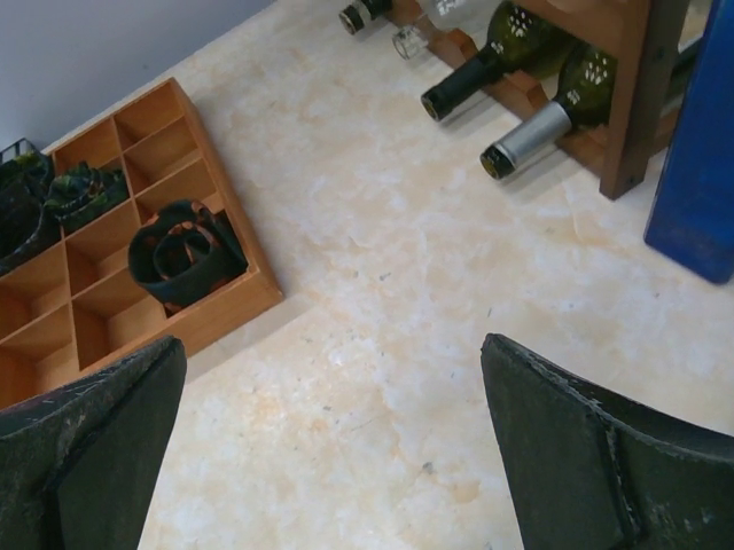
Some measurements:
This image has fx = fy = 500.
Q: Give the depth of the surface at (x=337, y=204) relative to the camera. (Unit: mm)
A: Around 469 mm
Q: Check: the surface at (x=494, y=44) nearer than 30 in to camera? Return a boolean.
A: True
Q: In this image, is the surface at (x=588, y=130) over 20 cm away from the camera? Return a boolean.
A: True
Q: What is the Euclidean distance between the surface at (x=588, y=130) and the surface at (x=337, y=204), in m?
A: Around 0.22 m
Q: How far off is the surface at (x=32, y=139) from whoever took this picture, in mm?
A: Around 726 mm
